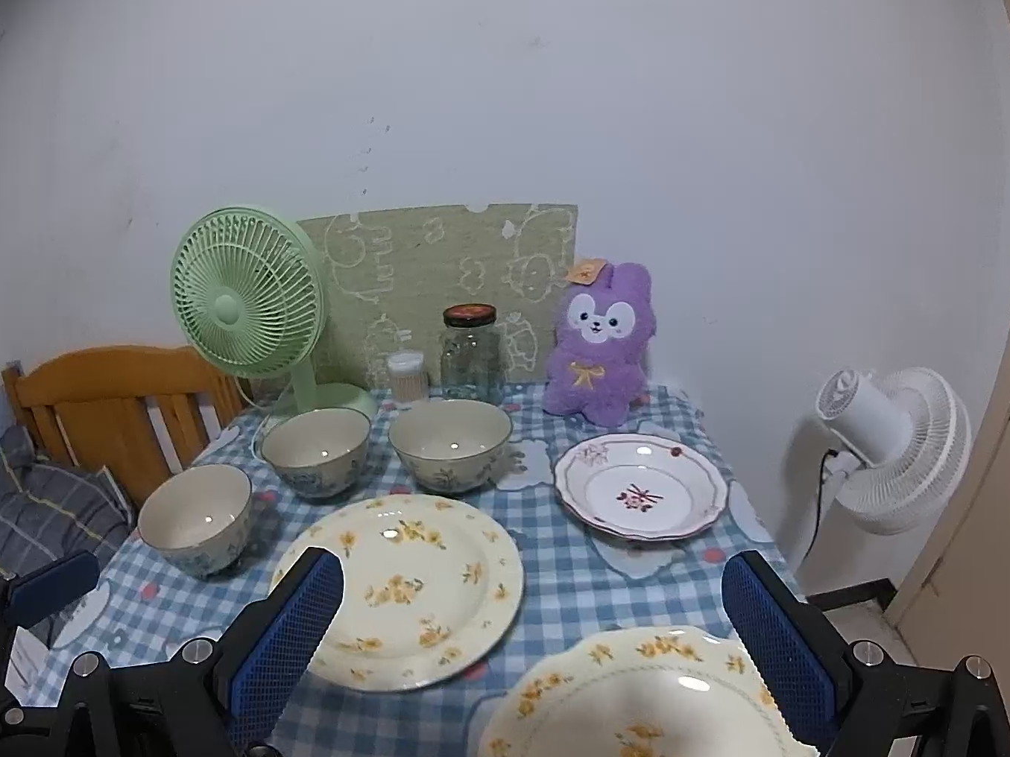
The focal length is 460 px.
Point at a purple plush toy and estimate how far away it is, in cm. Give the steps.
Pixel: (607, 322)
Endpoints: (556, 334), (644, 349)
Span in pixels = √((644 − 556)² + (349 − 334)²) = 89 px
Actual span ≈ 11.8 cm
Depth = focal length × actual span ÷ span in pixels = 460 × 11.8 ÷ 89 = 61.0 cm
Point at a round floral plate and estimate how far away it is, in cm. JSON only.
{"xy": [433, 574], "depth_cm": 37.0}
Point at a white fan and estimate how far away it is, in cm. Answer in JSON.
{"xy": [901, 426], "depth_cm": 53.8}
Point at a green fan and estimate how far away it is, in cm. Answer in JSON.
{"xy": [247, 288], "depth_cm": 40.8}
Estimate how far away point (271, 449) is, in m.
0.446
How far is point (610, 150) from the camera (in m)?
0.550
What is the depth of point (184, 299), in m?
0.411
